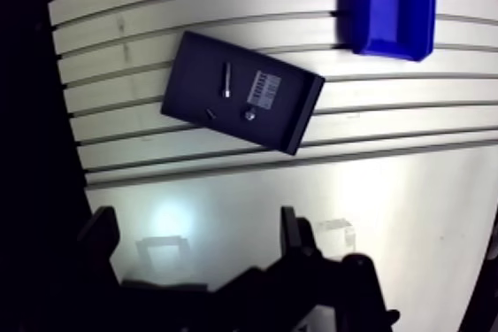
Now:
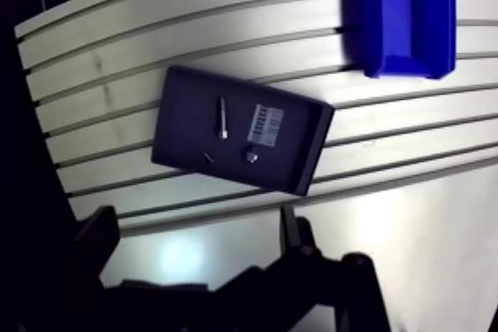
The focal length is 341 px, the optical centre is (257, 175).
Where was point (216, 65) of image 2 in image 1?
[225, 34]
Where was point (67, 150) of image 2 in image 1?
[82, 102]
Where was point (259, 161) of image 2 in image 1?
[256, 120]
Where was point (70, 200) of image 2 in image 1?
[79, 149]
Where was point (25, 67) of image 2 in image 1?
[52, 24]
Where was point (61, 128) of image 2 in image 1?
[79, 81]
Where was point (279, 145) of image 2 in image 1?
[274, 108]
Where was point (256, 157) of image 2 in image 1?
[253, 116]
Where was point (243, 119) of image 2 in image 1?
[245, 82]
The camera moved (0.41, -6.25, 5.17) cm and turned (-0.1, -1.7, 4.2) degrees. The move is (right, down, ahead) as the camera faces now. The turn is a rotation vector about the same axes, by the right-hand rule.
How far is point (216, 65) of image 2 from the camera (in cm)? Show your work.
Match in image 1: (225, 34)
Lens distortion: too large to triangulate
Depth by eye ≈ 40.8 cm
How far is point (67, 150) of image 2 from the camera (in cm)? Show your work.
Match in image 1: (82, 102)
Lens distortion: too large to triangulate
Depth by eye ≈ 44.0 cm
